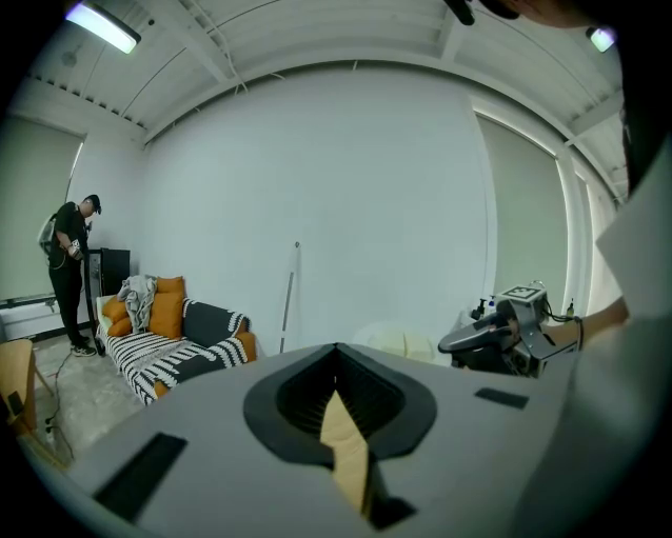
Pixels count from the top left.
Compute the norm of the vector from the surface at (457, 252) to the surface at (416, 257). Answer in centimetres. Answer: Approx. 25.8cm
Tell me the distance between the camera and the surface at (416, 257). Answer in centimetres. Answer: Approx. 80.9cm
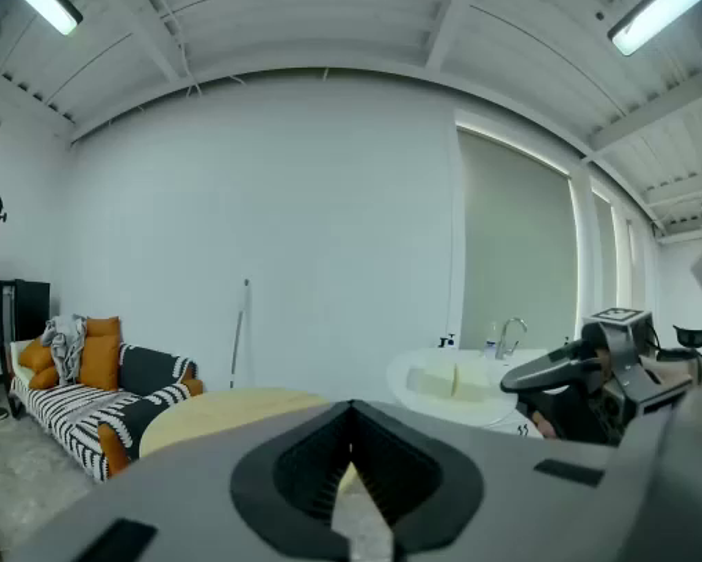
Compute the norm of the vector from the surface at (497, 338) to the surface at (262, 309). Answer in centimetres. Answer: Approx. 138.4cm
Tell me the distance between the camera and the surface at (262, 309). Answer in centimetres. Answer: Approx. 107.0cm
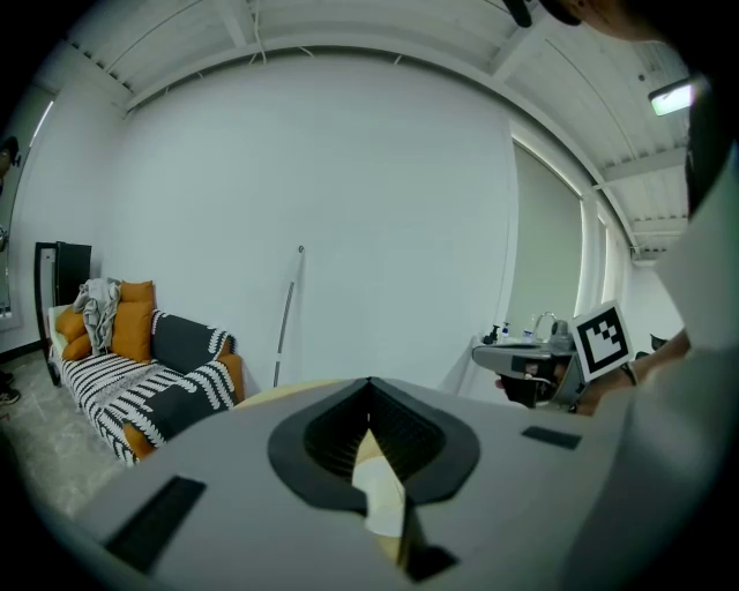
Compute the norm of the vector from the surface at (236, 188) to the surface at (348, 199). Answer in centimetres. Answer: Approx. 61.6cm
Tell me the distance between the camera and the surface at (274, 180). Answer in centimetres. Answer: Approx. 72.5cm
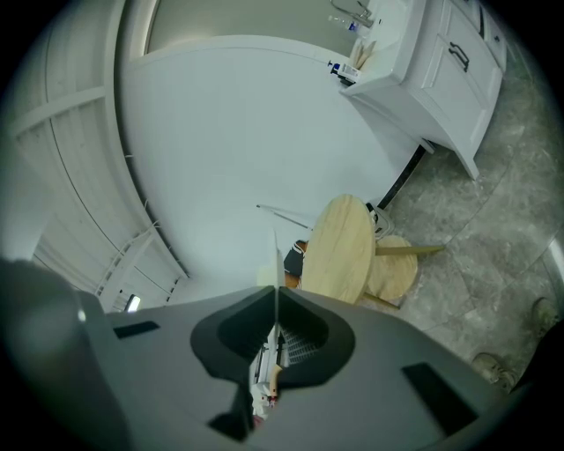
Compute the norm of the vector from the surface at (323, 256) to the surface at (163, 269). Answer in centimetres. Answer: Approx. 320.0cm
Tell me the distance between the camera and the surface at (163, 269). Answer in centimetres. Answer: Approx. 217.5cm
